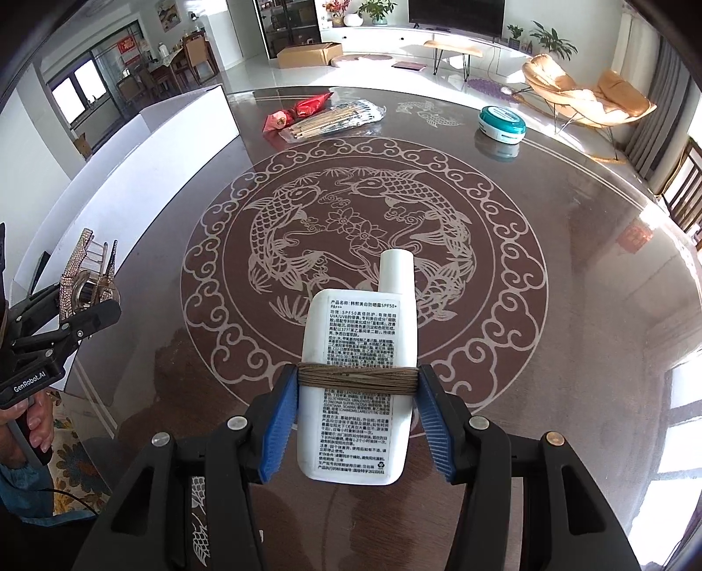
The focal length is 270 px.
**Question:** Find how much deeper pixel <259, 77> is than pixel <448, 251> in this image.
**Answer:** About 12 in further away.

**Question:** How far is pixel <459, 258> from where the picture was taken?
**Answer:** Somewhere near 9 in.

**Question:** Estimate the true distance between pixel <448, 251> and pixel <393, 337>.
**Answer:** ~6 in

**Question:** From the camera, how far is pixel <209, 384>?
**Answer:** The depth is 7 in.

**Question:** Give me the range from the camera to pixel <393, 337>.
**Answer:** It's 4 in away.

